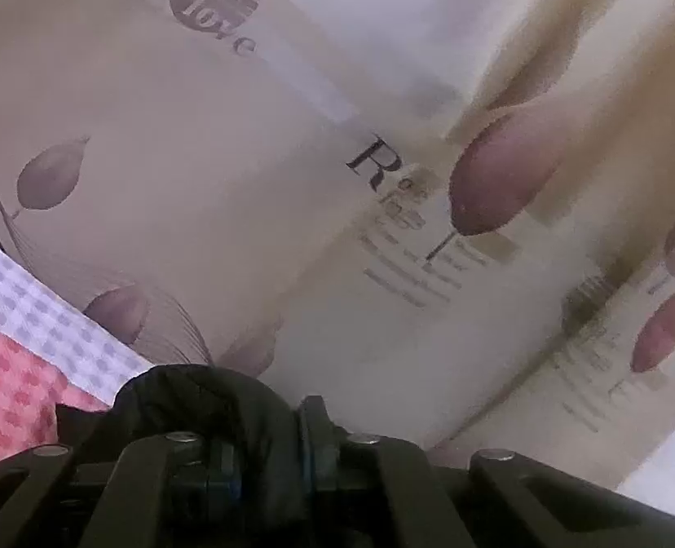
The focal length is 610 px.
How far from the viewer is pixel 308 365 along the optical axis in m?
0.58

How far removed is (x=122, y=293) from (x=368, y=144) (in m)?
0.28

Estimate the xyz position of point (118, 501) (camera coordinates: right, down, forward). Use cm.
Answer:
(-3.0, 3.2, 7.5)

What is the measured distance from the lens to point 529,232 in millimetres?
549

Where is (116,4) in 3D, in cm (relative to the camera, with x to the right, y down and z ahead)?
(-19.0, -23.7, 46.4)

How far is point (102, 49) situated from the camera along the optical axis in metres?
0.48

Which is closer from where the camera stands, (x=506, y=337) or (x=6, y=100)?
(x=6, y=100)

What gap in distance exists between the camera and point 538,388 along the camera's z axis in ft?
2.00

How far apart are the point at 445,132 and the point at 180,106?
243 millimetres

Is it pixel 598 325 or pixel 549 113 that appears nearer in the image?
pixel 549 113

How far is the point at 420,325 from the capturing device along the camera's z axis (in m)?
0.58

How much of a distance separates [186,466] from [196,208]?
477 millimetres

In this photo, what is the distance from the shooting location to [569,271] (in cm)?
58.5

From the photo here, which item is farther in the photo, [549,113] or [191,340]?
[191,340]

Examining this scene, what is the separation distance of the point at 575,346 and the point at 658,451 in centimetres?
26.8

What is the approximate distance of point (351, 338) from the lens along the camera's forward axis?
0.57 meters

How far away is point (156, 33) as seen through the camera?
0.49m

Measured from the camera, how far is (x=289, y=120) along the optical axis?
53.4 cm

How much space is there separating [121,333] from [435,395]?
33.0 centimetres

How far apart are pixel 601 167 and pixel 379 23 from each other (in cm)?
25.2

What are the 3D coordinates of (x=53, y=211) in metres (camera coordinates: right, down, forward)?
(-0.277, -0.061, 0.540)
